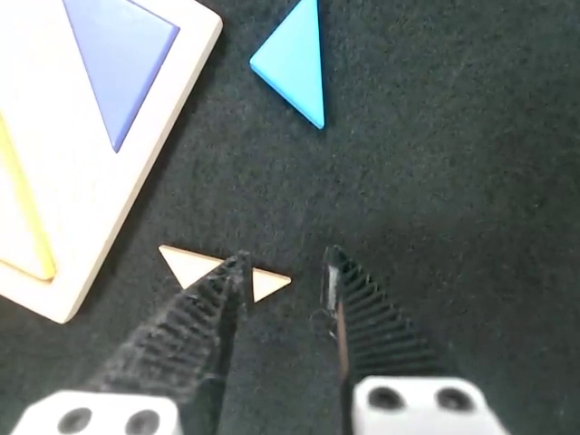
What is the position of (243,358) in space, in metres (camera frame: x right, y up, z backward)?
(-0.016, -0.056, -0.157)

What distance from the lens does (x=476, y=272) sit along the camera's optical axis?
0.16 meters

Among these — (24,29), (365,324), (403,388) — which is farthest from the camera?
(24,29)

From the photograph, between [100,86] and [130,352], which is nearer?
[130,352]

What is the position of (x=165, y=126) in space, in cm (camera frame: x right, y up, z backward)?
(-4.2, 3.0, -14.4)

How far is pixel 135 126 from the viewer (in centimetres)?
14.3

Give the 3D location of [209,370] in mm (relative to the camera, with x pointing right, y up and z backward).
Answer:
(-15, -33, -85)

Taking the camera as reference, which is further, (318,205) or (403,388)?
(318,205)

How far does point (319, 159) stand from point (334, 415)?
3.92 inches

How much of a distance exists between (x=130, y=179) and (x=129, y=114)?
22 millimetres

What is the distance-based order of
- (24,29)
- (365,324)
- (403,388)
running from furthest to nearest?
(24,29) → (365,324) → (403,388)

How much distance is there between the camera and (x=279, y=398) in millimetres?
159

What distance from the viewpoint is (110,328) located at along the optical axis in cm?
15.4

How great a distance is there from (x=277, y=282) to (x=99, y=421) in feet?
0.28

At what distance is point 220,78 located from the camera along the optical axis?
14.9 centimetres

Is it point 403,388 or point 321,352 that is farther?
point 321,352

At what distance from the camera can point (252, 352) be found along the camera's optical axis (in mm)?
157

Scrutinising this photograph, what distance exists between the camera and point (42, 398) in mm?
154

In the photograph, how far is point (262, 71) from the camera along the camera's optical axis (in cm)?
14.3

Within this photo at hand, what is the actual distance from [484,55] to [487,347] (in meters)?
0.11

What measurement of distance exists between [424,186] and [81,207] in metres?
0.12

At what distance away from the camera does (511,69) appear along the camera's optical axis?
154 millimetres
